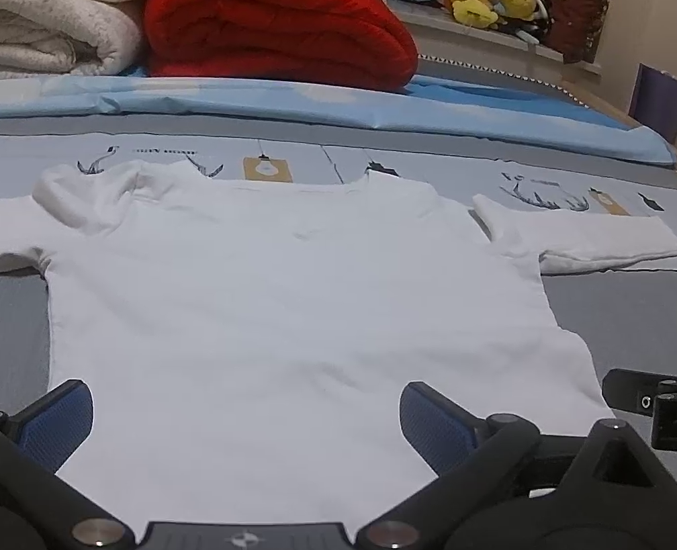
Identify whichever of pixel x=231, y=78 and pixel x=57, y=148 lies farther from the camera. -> pixel x=231, y=78
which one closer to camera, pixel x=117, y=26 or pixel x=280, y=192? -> pixel x=280, y=192
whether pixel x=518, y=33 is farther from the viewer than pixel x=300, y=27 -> yes
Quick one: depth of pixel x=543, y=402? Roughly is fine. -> 380 millimetres
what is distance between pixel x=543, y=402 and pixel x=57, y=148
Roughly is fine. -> 661 millimetres
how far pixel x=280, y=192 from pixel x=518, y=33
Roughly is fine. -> 1466 millimetres
